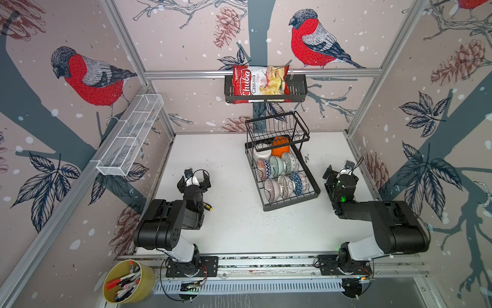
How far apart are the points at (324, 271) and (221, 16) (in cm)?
111.9
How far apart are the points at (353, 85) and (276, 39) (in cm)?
49.6
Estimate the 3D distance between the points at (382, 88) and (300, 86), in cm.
44.0
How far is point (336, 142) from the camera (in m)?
1.207
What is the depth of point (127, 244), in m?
0.833
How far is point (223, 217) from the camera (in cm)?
90.5
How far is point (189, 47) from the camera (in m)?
0.884
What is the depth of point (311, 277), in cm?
72.5
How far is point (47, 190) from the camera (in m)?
0.520
